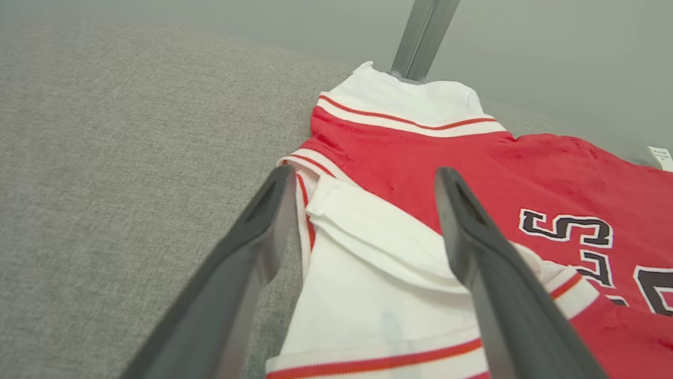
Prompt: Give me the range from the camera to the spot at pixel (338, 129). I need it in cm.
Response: 23.7cm

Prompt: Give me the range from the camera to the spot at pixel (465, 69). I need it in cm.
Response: 65.1cm

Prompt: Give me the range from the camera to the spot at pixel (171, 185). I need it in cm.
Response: 18.7cm

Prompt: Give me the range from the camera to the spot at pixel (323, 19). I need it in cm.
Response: 60.2cm

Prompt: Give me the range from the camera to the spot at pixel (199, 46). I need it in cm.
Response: 30.5cm

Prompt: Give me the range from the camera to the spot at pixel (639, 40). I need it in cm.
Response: 58.7cm

